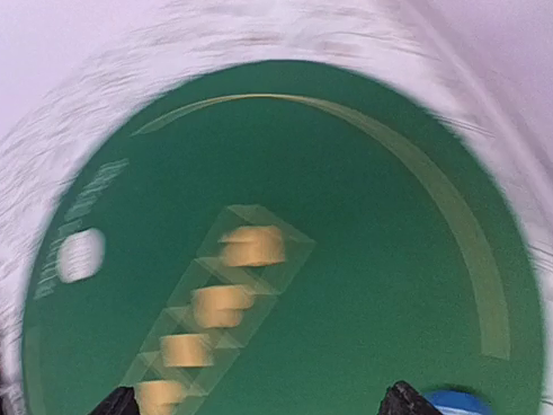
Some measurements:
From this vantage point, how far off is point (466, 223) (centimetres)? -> 21.8 centimetres
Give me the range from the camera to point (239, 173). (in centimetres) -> 29.5 centimetres
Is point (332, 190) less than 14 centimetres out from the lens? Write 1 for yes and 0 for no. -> 0
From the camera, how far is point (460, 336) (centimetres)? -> 20.0 centimetres
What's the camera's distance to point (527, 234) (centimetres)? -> 20.1 centimetres
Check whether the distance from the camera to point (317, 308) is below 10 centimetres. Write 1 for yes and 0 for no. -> 0
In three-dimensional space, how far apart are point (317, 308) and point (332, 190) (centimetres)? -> 8.0 centimetres
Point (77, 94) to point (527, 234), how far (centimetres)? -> 50.6 centimetres
